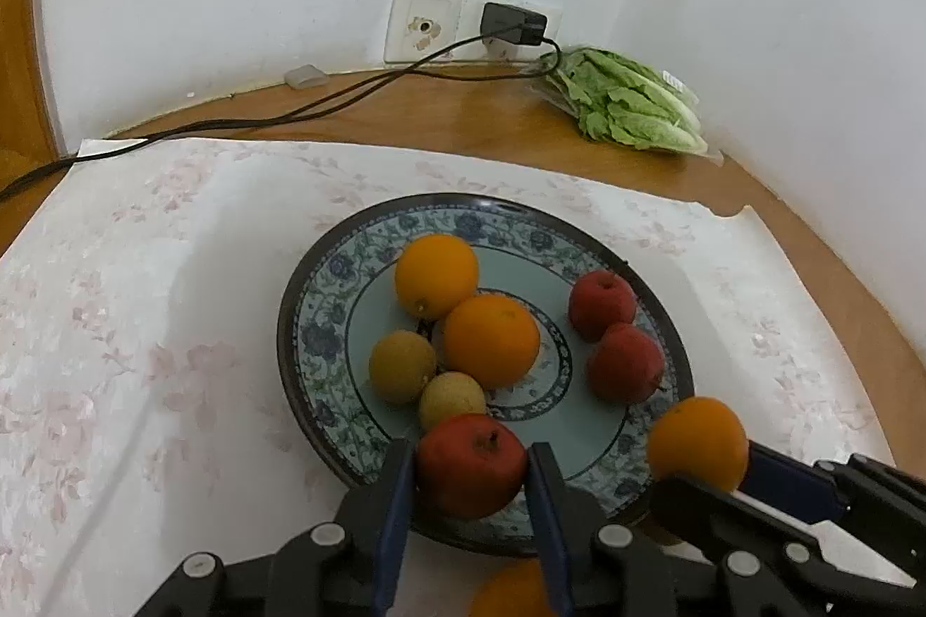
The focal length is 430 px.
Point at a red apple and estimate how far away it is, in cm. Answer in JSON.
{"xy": [472, 465], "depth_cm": 10.5}
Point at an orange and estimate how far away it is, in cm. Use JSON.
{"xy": [697, 443], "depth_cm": 11.4}
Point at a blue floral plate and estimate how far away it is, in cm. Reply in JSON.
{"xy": [322, 347], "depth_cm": 15.5}
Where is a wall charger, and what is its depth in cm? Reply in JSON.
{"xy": [513, 25], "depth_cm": 37.6}
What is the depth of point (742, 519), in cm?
9.0
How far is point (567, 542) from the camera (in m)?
0.077
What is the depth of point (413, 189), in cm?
25.4
